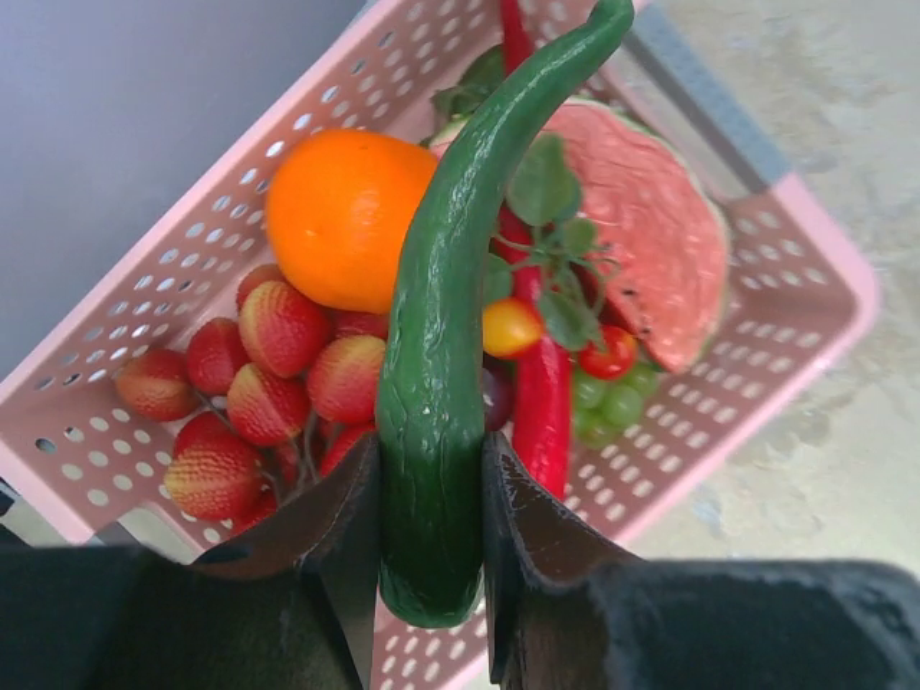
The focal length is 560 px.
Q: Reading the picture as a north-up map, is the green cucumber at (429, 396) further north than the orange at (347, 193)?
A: no
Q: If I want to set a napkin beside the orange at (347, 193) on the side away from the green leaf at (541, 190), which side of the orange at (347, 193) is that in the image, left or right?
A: left
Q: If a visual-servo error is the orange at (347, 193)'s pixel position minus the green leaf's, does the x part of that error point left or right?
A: left
